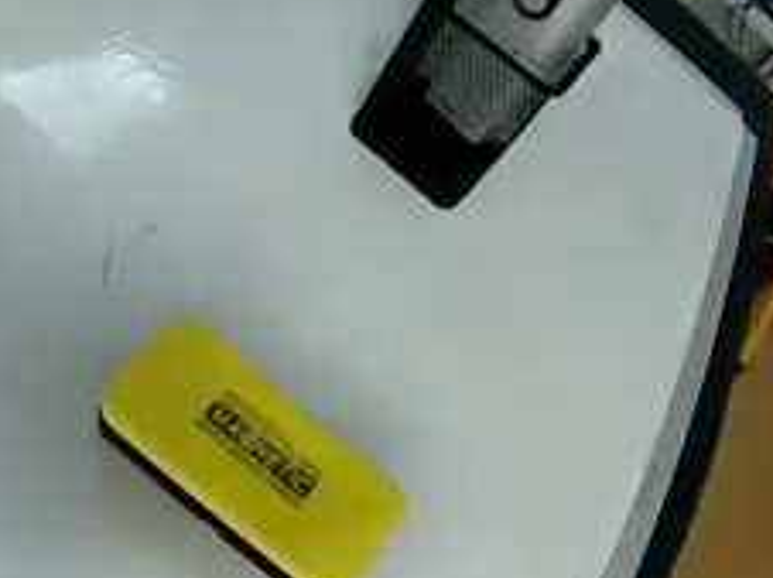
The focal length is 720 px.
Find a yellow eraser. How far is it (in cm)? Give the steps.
Pixel: (200, 415)
Endpoints: (133, 360), (370, 562)
Size in pixels = sqrt((370 - 133)**2 + (562 - 360)**2) = 311 px
Real size ~ 10.8 cm
Depth = focal length * real size / size in pixels = 720 * 10.8 / 311 = 25.0 cm
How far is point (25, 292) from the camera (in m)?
0.272
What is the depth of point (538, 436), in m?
0.323
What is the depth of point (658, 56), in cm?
54.7
